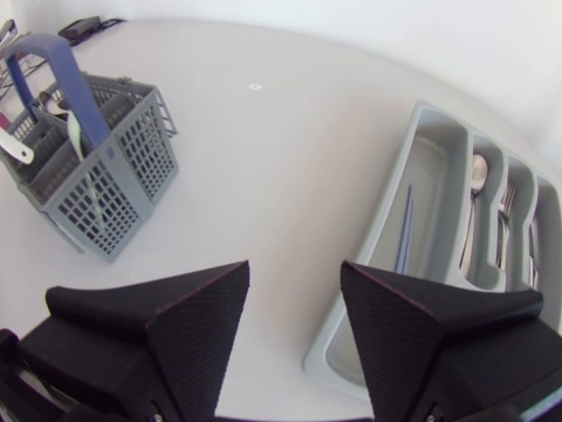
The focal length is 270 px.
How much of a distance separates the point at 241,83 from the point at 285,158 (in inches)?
7.33

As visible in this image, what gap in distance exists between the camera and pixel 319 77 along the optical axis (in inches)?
16.74

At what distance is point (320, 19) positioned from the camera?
49.4cm

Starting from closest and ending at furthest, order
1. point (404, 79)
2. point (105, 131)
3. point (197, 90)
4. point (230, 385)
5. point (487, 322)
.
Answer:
1. point (487, 322)
2. point (105, 131)
3. point (230, 385)
4. point (197, 90)
5. point (404, 79)

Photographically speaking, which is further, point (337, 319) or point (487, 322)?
point (337, 319)

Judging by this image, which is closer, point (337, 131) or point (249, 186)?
point (249, 186)

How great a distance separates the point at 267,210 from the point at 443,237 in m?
0.189

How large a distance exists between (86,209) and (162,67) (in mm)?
402

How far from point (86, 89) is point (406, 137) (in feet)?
1.025

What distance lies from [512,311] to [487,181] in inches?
13.68

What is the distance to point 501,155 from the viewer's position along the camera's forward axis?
0.886ft

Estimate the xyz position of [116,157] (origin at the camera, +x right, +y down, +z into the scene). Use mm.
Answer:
(-139, -43, 190)

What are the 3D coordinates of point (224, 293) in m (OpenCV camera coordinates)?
(-0.022, 0.031, 0.096)

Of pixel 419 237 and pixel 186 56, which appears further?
pixel 186 56

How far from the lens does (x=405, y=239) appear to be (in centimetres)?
26.3

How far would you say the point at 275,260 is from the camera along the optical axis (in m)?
0.252

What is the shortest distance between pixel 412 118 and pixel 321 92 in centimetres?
16.9

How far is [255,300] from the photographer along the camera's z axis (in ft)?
0.759

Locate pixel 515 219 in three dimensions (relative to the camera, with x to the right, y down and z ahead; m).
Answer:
(0.324, 0.018, 0.263)

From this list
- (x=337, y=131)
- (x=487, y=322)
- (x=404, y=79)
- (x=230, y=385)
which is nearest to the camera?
(x=487, y=322)

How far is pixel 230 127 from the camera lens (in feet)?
1.144

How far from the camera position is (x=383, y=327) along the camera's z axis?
77 millimetres

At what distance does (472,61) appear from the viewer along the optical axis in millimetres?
397
